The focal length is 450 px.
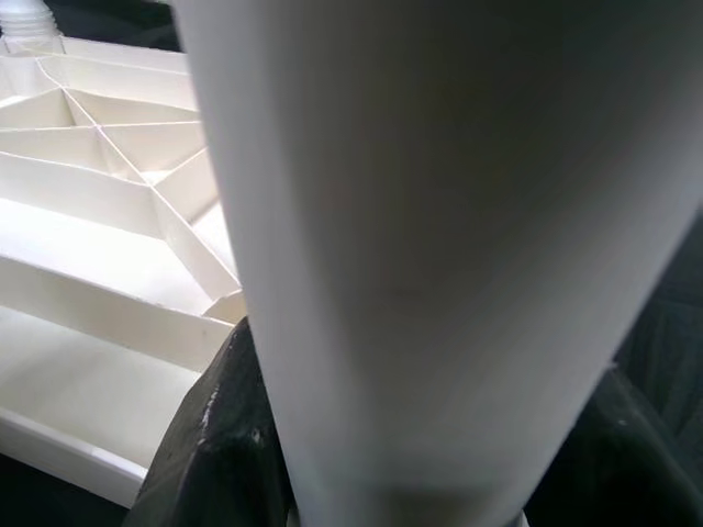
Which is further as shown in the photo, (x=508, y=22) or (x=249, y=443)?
(x=249, y=443)

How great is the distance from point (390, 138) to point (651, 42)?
0.023m

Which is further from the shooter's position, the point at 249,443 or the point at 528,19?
the point at 249,443

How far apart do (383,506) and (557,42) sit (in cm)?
5.6

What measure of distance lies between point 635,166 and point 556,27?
0.055 feet

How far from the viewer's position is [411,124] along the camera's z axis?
41 mm

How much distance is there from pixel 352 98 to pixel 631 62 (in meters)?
0.025

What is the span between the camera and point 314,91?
41mm

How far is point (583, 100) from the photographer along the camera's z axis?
0.040 meters

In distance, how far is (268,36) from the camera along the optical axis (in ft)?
0.131

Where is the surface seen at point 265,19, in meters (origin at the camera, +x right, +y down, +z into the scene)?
(-0.007, -0.021, 0.039)

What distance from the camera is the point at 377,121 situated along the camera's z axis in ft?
0.136

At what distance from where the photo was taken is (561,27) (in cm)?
3.7

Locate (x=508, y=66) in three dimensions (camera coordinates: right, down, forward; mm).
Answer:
(14, -16, 39)

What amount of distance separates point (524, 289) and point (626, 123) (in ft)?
0.063

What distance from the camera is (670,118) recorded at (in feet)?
0.137

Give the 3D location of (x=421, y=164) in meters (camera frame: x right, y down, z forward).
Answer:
(0.007, -0.009, 0.043)

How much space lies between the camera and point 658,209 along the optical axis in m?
0.047

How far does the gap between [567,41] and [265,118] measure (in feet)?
0.092

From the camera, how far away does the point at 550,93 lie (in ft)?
0.130
